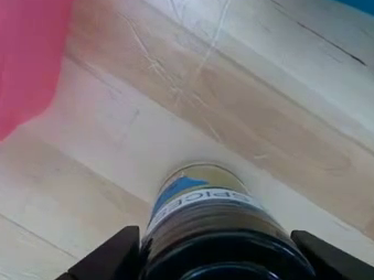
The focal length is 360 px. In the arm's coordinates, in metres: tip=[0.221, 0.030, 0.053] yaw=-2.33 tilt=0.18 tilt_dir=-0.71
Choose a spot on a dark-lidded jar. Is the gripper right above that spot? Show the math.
Dark-lidded jar: at (210, 242)
Going straight down, the gripper lands at: (218, 245)
Gap right in the image ~ -0.005 m
Gap up in the image ~ 0.012 m
Image right, in the arm's axes = (cos(yaw), sin(yaw)) = (cos(-2.33), sin(-2.33)) = (-0.688, -0.725)
Image up, in the arm's axes = (-sin(yaw), cos(yaw)) = (0.725, -0.688)
Move = gap right * image right + gap up * image up = -0.005 * (-0.688, -0.725) + 0.012 * (0.725, -0.688) = (0.012, -0.005) m
Goal = tip + move = (0.221, 0.030) + (0.012, -0.005) = (0.233, 0.025) m
Length of the move = sqrt(0.012**2 + (-0.005)**2) = 0.013 m
Lined up (within 0.02 m)? 0.013 < 0.02, so yes
